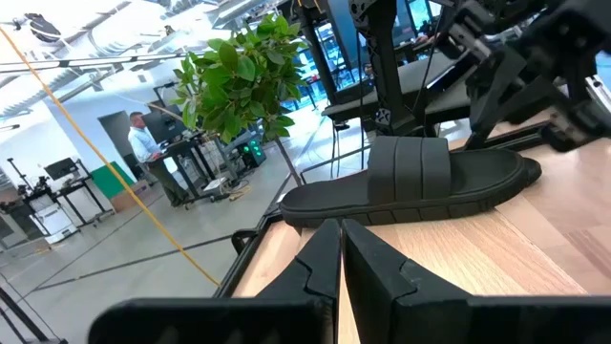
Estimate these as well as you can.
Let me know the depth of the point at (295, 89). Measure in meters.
0.500 meters

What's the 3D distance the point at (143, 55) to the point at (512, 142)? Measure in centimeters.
541.7 centimeters

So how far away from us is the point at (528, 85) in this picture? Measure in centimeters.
29.2 centimeters

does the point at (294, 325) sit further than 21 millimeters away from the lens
yes

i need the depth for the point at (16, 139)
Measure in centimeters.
458.5 centimeters

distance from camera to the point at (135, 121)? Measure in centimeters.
426.6 centimeters

